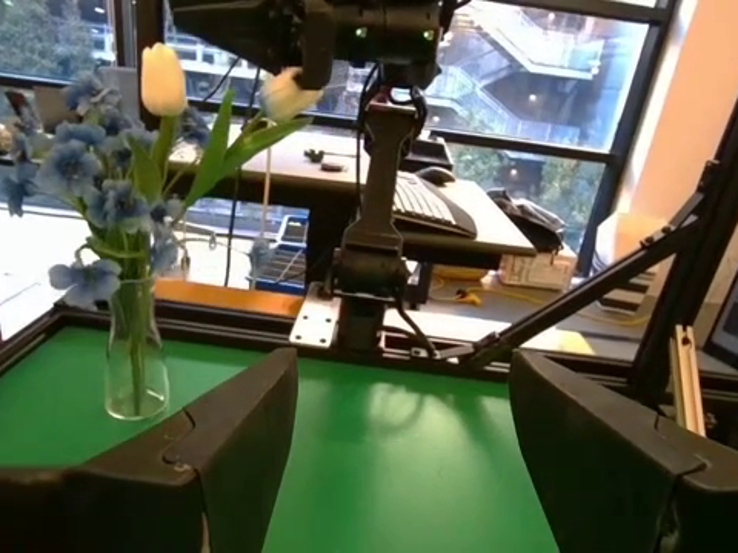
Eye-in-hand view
The spot at x=408, y=245 sits 0.944 m from the camera.
The spot at x=352, y=165 lies at roughly 1.033 m from the camera.
The distance of the spot at x=377, y=249 from the spot at x=706, y=45 is about 3.152 m.
